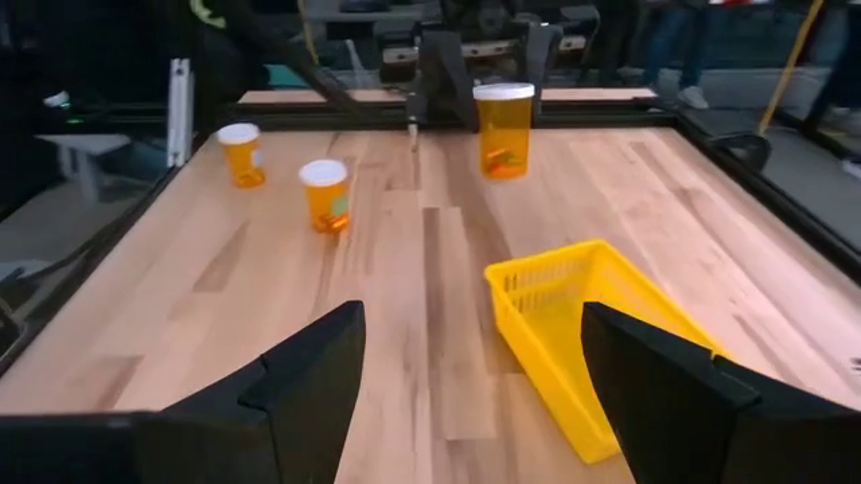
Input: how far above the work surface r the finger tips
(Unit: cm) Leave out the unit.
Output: 19.6
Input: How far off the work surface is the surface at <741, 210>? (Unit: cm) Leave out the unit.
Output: 0.0
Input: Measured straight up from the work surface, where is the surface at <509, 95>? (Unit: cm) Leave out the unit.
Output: 17.3
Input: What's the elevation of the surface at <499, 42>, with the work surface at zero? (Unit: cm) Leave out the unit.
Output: 19.2
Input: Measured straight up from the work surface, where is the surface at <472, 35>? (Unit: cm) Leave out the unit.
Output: 19.7
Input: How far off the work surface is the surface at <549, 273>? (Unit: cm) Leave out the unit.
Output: 4.1
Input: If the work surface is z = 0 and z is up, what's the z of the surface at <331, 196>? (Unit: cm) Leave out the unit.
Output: 4.6
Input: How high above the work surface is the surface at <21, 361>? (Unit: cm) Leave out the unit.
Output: 0.0
